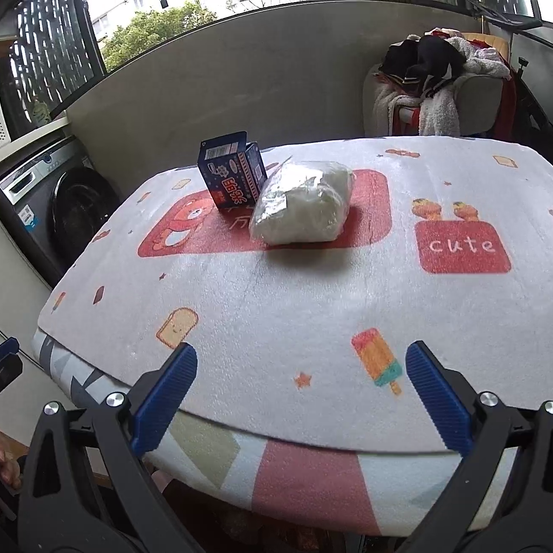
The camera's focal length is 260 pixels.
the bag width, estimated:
91 millimetres.
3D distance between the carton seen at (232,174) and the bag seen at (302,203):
152 millimetres.
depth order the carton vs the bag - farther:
The carton.
